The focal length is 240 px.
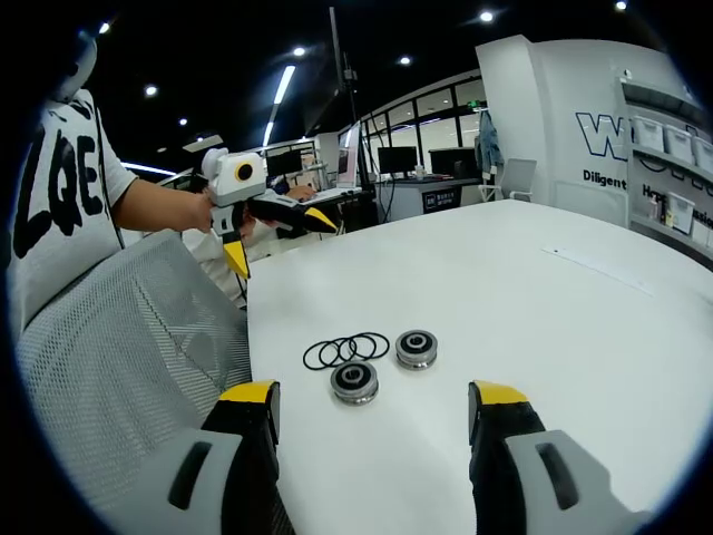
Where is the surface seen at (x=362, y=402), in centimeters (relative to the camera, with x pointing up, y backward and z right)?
(-11.1, -18.2, -0.4)

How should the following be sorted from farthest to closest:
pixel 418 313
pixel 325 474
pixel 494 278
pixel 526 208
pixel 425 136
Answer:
pixel 425 136, pixel 526 208, pixel 494 278, pixel 418 313, pixel 325 474

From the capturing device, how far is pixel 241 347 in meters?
0.296

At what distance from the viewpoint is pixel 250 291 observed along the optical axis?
422 millimetres

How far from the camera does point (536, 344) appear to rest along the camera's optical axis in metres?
0.199

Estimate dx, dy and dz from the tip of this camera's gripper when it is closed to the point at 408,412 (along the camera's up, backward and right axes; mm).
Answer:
(-52, -42, 29)

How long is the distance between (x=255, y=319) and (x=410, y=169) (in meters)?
2.757

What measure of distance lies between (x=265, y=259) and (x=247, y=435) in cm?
55.6

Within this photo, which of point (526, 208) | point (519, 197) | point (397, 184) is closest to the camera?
point (526, 208)

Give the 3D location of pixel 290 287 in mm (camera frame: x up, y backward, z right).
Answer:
(-23, -413, -140)

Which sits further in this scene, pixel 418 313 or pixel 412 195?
pixel 412 195

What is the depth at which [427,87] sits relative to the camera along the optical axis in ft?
9.733

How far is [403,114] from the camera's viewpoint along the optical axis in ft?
12.360

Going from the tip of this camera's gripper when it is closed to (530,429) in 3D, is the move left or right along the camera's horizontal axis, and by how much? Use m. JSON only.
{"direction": "right", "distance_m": 0.076}

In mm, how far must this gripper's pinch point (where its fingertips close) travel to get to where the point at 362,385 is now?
65

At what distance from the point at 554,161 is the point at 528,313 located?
2.385 m

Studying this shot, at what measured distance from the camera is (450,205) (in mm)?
2256

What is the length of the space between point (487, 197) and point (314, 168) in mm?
2884

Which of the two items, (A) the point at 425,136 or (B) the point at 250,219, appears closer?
(B) the point at 250,219

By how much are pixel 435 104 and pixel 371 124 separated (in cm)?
165.5

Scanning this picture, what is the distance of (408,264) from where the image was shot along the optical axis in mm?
433

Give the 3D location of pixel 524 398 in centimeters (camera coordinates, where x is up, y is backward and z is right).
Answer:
(-7.5, -10.4, 9.4)

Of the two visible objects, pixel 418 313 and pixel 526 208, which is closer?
pixel 418 313

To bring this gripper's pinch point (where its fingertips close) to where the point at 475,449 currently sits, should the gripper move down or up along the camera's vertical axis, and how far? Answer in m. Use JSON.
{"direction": "down", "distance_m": 0.035}

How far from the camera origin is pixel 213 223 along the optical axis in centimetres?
25.3

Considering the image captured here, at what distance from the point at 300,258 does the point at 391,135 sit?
4642mm

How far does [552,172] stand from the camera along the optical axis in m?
1.621
